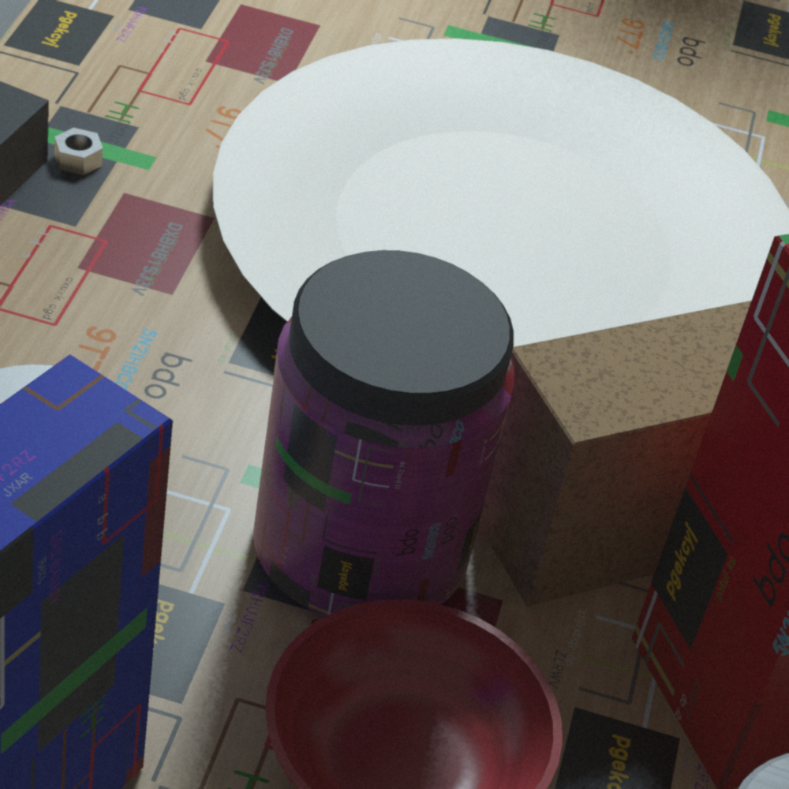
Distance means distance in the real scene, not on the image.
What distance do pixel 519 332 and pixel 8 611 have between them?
362mm

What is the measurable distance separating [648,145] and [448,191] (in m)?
0.107

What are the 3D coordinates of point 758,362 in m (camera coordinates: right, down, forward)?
(0.113, -0.010, 0.598)

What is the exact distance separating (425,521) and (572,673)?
8.7 cm

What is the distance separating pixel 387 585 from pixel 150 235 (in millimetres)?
235

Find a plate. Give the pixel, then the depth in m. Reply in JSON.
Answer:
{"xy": [497, 184], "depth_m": 0.893}

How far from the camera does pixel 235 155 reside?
859 millimetres

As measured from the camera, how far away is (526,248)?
2.828ft

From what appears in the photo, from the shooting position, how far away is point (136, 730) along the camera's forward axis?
0.618 metres

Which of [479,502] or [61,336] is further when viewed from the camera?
[61,336]

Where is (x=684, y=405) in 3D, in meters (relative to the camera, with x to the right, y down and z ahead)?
(0.102, 0.004, 0.677)

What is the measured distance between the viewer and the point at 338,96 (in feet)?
2.983

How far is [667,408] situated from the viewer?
67.5 cm

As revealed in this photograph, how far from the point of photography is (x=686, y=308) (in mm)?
841

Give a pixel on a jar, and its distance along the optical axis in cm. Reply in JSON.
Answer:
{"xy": [382, 431], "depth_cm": 62.8}

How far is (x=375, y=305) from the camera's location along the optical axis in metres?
0.646

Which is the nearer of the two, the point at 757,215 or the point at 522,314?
the point at 522,314

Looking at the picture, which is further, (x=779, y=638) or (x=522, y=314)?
(x=522, y=314)

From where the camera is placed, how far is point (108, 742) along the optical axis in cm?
60.4
